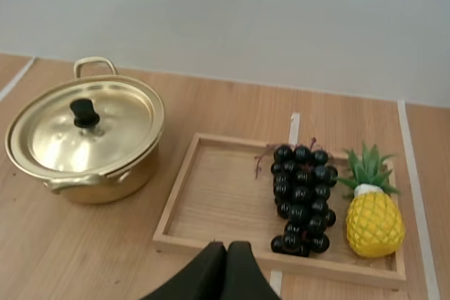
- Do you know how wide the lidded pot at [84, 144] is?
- 16.8 cm.
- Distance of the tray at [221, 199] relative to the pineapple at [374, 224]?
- 17.7 cm.
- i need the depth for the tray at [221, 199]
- 42.0 cm.
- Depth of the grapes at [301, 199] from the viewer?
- 37.0 cm.
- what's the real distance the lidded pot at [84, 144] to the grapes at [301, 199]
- 24.0 cm.
